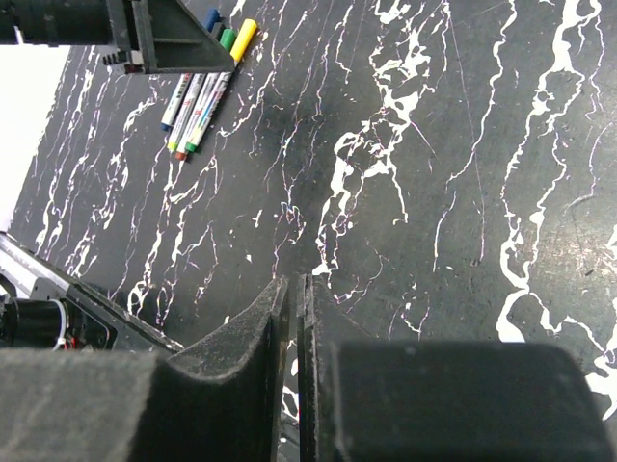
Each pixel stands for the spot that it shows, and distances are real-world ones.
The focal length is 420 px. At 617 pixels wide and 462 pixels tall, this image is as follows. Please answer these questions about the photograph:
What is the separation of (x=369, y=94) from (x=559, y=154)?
0.142 m

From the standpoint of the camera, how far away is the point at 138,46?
1.010ft

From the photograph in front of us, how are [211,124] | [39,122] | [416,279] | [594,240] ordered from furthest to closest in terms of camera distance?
[39,122] > [211,124] > [416,279] > [594,240]

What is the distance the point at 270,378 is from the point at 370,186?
21.5 cm

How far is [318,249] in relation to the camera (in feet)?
1.039

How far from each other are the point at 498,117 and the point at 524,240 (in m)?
0.080

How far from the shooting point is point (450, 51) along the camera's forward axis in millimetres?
290

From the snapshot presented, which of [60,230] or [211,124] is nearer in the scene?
[211,124]

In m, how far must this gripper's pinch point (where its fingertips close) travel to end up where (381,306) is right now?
0.144

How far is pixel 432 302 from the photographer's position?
10.22 inches

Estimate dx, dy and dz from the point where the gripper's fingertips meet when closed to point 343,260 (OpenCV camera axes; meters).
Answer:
(0.031, 0.003, 0.153)

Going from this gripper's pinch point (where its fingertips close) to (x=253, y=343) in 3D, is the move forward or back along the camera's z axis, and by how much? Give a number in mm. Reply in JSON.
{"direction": "back", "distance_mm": 66}

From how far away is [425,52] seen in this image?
0.988 ft

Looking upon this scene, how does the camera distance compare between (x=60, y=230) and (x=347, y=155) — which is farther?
(x=60, y=230)

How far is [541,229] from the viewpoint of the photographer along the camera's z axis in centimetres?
23.3

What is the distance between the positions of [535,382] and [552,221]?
233 mm

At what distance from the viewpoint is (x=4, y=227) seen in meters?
0.670

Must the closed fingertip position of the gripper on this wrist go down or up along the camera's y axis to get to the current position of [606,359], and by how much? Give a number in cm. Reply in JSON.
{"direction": "down", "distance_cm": 4.6}

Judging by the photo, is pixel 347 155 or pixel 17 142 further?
pixel 17 142

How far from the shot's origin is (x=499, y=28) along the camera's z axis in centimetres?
27.3

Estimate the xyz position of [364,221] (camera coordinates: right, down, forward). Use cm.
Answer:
(4.1, -0.6, 30.0)

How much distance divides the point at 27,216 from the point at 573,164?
0.690 meters

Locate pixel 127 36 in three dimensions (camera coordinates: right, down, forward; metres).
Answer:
(-0.128, -0.139, 0.299)

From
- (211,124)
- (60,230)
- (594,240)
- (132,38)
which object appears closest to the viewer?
(594,240)

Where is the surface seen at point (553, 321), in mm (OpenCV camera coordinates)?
(132, 49, 220)

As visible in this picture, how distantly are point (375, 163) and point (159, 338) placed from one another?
0.855ft

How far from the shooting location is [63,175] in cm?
58.6
